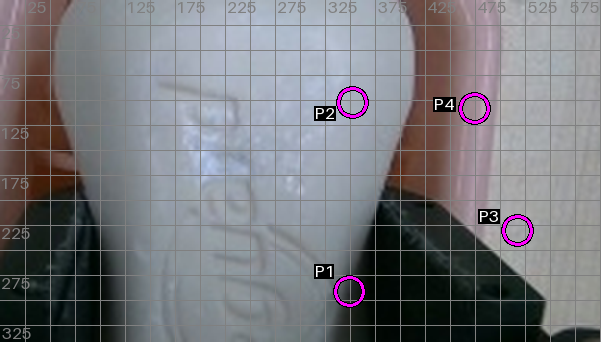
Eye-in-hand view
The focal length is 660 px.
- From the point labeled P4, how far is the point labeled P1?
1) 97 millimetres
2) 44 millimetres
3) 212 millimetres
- 2
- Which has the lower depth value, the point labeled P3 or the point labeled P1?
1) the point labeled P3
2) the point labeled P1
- 2
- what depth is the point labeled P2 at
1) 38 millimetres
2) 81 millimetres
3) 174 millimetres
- 2
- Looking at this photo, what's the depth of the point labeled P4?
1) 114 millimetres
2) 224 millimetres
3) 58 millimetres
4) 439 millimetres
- 1
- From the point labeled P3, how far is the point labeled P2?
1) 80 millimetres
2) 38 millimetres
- 1
